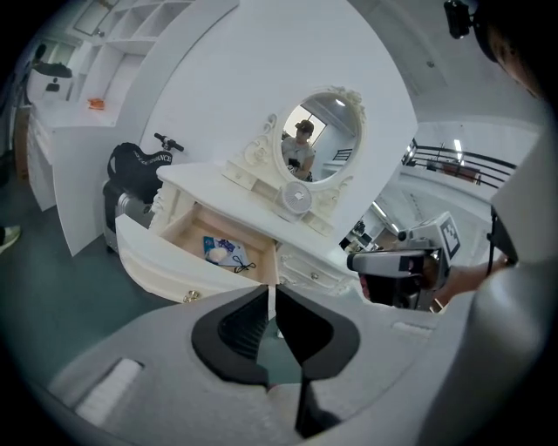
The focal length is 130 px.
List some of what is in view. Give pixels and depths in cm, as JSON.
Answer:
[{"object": "drawer", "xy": [188, 233], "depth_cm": 37.6}]

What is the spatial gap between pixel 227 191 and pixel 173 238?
10.50 inches

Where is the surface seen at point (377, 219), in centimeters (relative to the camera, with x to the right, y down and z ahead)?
(392.2, -5.7, 439.9)

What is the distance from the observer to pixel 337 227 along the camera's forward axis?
3.169ft

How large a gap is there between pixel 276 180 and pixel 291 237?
1.320 feet

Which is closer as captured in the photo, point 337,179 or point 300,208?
point 300,208

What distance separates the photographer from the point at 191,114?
557mm

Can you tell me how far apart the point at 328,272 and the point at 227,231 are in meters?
0.455

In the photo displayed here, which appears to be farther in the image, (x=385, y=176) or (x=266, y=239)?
(x=385, y=176)

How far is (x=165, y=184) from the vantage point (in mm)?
347

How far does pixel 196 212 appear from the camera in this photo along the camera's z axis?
424 millimetres

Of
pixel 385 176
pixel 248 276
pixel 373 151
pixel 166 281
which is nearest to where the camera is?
pixel 166 281

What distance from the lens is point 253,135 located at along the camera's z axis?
0.643m

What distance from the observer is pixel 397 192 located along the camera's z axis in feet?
9.472

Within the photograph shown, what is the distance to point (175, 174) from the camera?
1.156 feet

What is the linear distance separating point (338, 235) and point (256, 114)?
101.9 cm

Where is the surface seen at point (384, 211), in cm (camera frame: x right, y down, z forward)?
(395.4, -37.8, 408.6)

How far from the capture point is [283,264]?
521 mm
